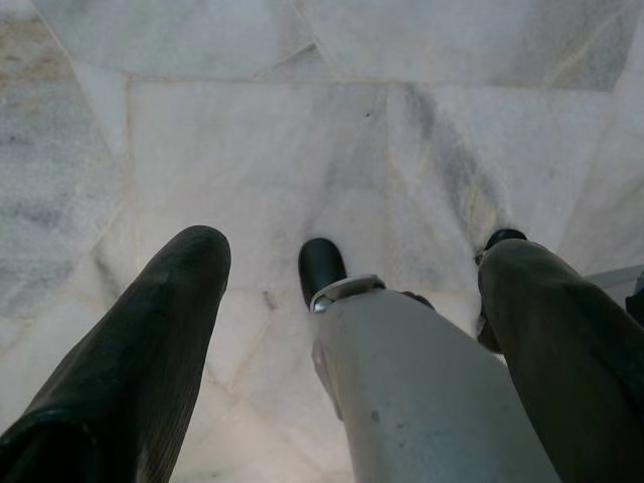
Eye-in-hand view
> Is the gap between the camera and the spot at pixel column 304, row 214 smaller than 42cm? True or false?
False
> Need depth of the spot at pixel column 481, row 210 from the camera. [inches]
About 24.9in.
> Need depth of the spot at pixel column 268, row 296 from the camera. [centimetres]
Roughly 62.3cm.
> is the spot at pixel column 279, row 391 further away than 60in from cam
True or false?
False
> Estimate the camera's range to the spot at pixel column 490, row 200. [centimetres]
Around 63.3cm.
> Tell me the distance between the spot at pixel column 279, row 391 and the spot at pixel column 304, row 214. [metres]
Roughly 0.280m.
